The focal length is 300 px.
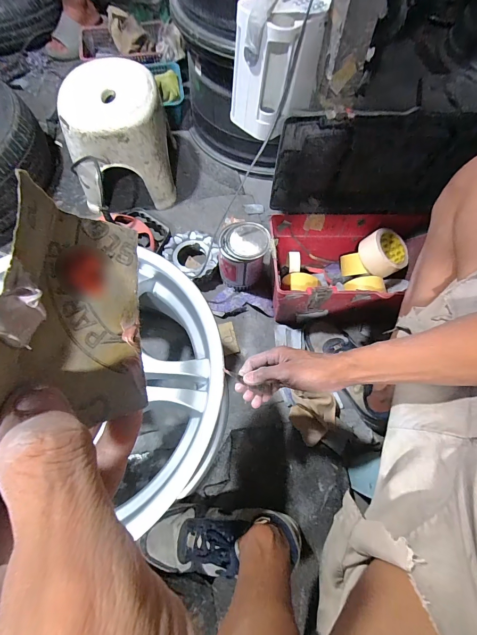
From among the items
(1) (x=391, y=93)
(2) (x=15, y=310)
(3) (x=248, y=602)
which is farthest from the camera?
(1) (x=391, y=93)

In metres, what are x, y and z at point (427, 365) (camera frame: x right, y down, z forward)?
(0.217, 0.055, 0.345)

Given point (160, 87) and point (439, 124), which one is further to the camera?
point (160, 87)

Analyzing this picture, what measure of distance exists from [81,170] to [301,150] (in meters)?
0.526

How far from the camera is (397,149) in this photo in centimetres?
53.2

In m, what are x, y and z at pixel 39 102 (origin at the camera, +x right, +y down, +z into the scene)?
(-0.651, -0.703, 0.982)

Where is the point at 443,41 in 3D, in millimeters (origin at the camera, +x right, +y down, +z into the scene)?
(685, -923, 1001)

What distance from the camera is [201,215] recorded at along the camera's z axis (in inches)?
32.35

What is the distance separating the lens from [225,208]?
0.828m

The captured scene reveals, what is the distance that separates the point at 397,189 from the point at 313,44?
0.302m

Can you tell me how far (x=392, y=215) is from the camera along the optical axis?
64.5 cm

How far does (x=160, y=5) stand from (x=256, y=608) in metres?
1.609

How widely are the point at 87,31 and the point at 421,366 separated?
4.368ft

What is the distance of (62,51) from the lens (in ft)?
3.396

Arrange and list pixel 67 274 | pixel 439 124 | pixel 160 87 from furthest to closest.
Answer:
pixel 160 87, pixel 439 124, pixel 67 274

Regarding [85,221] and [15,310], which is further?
[85,221]

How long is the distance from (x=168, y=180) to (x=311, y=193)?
1.243 ft

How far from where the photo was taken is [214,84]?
0.741m

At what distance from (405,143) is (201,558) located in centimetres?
76.3

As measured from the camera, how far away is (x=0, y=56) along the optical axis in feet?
3.379

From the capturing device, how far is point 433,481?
340mm

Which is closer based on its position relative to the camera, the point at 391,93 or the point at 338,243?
the point at 338,243

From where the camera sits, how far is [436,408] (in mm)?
378
